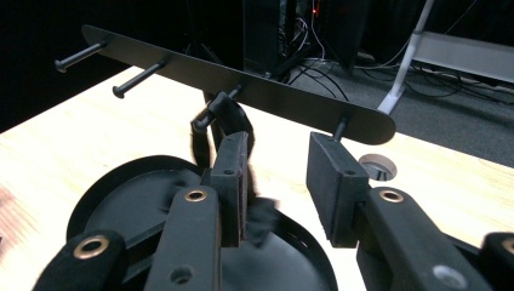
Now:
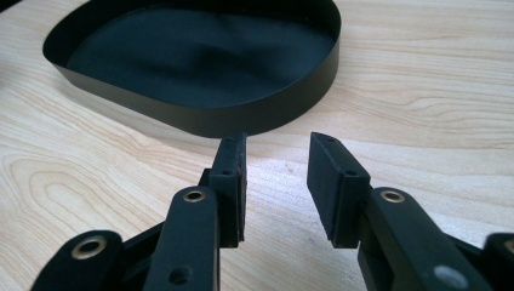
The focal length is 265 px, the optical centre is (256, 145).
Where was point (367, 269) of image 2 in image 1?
on the gripper
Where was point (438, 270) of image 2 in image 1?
on the gripper
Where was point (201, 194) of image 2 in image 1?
on the gripper
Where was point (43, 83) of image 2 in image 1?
[56, 251]
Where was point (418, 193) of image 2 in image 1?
out of view
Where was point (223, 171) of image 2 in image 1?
on the gripper
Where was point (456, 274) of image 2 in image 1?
on the gripper
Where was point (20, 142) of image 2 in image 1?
out of view
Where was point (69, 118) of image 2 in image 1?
out of view
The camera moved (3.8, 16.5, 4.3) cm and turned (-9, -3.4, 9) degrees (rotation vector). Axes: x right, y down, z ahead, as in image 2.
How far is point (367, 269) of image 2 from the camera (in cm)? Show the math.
Match in image 1: it moves with the camera, so can't triangulate
Depth ≈ 6.7 cm
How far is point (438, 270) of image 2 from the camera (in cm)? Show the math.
Match in image 1: it moves with the camera, so can't triangulate
Depth ≈ 4.6 cm
